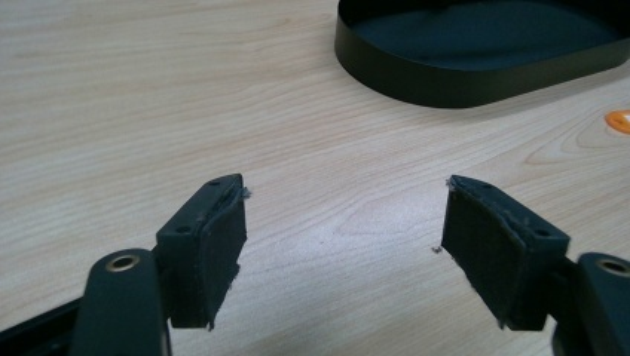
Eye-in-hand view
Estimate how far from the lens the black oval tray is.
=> Roughly 273 mm from the viewpoint.
